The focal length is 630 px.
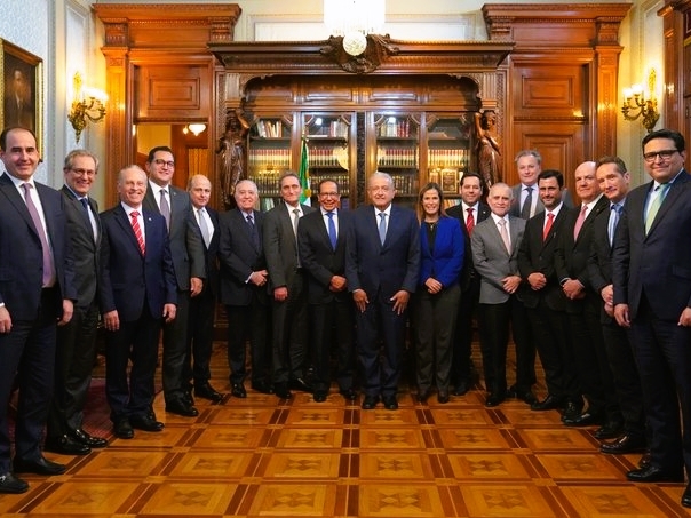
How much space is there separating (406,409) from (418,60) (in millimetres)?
3935

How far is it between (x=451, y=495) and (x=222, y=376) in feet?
8.80

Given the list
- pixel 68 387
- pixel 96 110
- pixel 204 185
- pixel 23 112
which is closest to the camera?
pixel 68 387

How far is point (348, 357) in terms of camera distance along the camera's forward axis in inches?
167

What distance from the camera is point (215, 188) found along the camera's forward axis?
657cm

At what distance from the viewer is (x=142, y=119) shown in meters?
6.83

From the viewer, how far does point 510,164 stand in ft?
21.5

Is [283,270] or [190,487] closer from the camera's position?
[190,487]

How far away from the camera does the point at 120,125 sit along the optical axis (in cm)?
673

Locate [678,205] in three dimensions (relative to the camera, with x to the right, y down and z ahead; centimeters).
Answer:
(136, -22, 257)

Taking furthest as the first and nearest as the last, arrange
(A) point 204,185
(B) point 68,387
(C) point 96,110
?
(C) point 96,110 → (A) point 204,185 → (B) point 68,387

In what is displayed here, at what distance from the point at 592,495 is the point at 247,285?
2.47 m

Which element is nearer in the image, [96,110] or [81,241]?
[81,241]

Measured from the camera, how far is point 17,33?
512 centimetres

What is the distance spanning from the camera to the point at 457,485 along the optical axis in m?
2.76

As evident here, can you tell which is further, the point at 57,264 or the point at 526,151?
the point at 526,151

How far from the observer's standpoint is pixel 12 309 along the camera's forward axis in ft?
8.81

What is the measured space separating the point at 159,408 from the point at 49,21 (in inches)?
150

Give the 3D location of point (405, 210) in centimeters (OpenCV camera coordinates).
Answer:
(39, -31, 407)

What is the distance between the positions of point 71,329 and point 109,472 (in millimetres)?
706

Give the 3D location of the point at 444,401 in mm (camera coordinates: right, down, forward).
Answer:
(644, 931, 4127)

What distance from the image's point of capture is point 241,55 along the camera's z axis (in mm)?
6511

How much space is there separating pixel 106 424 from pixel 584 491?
2592 millimetres
